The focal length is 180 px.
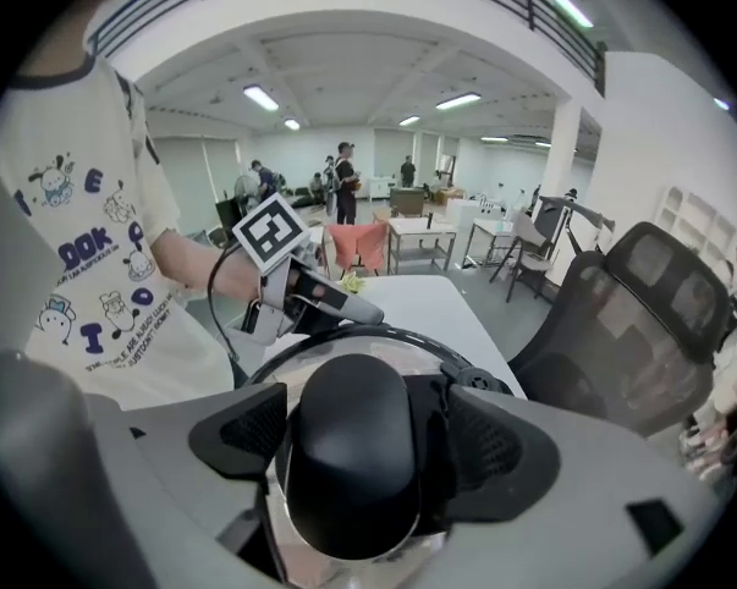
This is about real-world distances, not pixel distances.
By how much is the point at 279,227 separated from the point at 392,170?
270.94 inches

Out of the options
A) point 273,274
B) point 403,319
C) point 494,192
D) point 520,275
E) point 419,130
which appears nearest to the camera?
point 273,274

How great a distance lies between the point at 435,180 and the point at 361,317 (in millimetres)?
7358

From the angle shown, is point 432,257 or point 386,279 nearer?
point 386,279

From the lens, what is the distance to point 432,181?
230.00 inches

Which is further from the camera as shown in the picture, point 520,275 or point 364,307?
point 520,275

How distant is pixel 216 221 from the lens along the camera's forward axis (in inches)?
128.16

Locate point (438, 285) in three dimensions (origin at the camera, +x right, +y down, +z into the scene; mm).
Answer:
(240, -32, 615)

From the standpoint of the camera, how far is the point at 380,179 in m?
5.536

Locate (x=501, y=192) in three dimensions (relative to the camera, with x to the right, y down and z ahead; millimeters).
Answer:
(4928, -3781, 5473)

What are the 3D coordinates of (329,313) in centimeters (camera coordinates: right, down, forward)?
(-3.9, 1.9, 18.0)

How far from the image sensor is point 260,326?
0.562ft

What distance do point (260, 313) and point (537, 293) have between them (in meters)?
2.532

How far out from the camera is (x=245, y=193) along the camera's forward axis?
2906 millimetres

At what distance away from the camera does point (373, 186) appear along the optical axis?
5624 millimetres

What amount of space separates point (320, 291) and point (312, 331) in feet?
0.163

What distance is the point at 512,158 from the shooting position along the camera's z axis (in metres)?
4.584

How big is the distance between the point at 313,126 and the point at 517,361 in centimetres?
683.2

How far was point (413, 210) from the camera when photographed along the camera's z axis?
4323 millimetres

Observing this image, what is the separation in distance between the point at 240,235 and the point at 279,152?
6.531m

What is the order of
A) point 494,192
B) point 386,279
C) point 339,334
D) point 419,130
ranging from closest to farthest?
point 339,334 → point 386,279 → point 419,130 → point 494,192

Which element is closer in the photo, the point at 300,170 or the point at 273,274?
the point at 273,274

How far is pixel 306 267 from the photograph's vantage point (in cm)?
17.0
